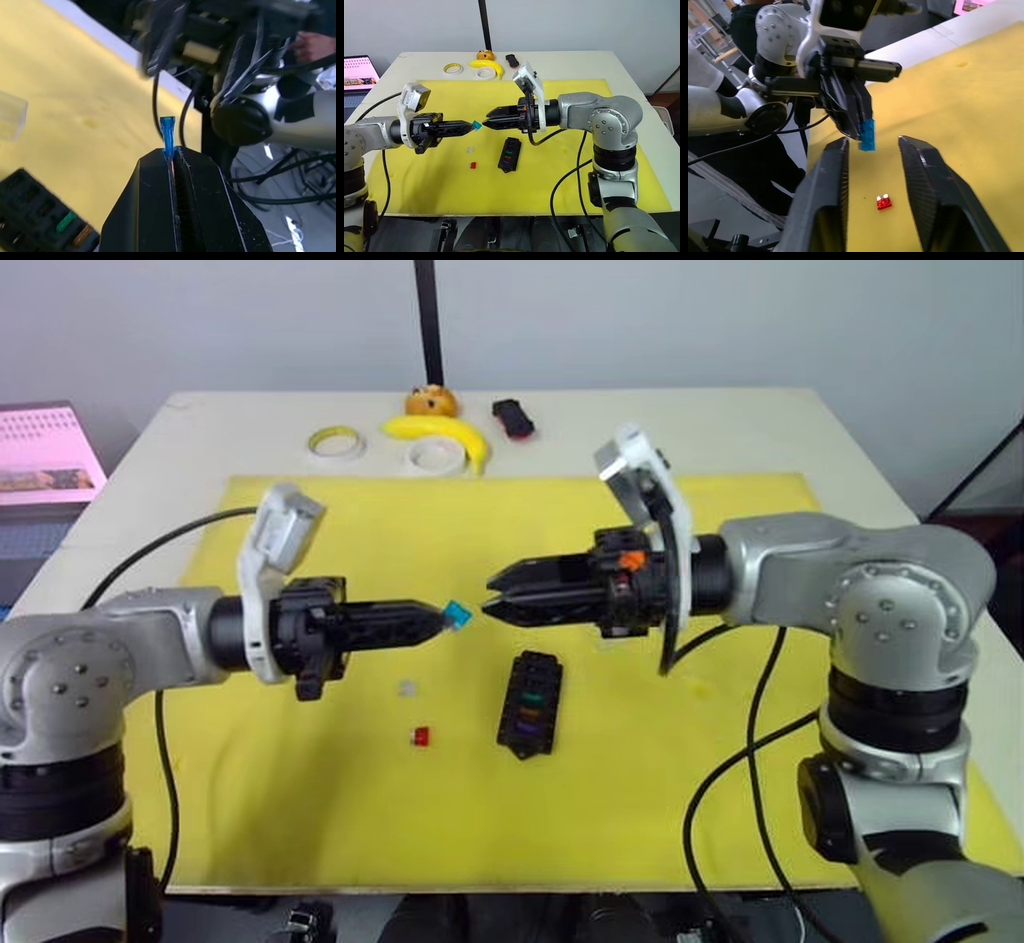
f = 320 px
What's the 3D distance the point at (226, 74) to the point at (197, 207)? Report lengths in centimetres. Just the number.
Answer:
8.2
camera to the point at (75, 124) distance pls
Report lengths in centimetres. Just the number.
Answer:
35.1
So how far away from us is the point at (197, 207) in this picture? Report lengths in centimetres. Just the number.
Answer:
6.6
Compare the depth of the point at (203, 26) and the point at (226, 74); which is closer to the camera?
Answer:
point at (226, 74)
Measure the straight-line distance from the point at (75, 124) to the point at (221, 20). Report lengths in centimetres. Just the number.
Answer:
23.2
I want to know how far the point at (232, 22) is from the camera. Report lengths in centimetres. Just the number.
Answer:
16.6
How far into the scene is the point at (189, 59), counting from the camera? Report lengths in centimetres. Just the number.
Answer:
18.6
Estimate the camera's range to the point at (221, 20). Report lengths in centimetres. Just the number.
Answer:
16.8
